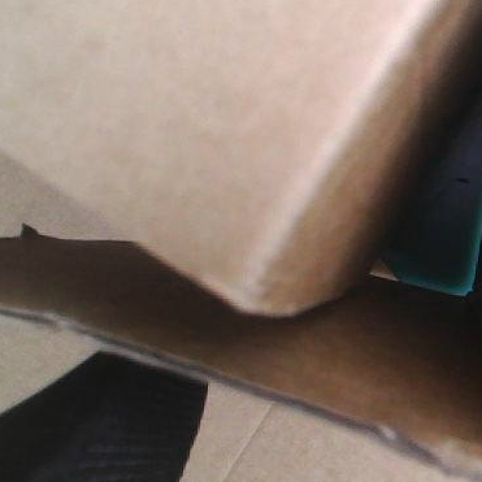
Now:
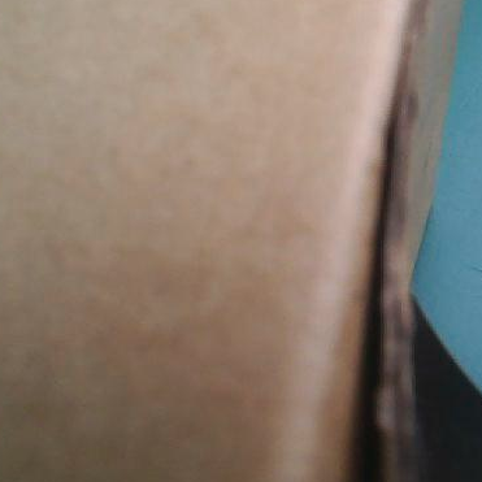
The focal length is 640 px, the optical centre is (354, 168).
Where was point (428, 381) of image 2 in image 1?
on the gripper
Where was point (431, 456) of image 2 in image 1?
on the gripper
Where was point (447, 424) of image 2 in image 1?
on the gripper
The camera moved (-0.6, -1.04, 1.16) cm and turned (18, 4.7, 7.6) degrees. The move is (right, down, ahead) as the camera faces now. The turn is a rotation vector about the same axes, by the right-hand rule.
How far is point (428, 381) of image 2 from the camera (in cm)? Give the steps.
Match in image 1: it moves with the camera, so can't triangulate
Estimated depth ≈ 8.6 cm
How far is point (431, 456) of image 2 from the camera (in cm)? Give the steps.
Match in image 1: it moves with the camera, so can't triangulate
Estimated depth ≈ 7.0 cm
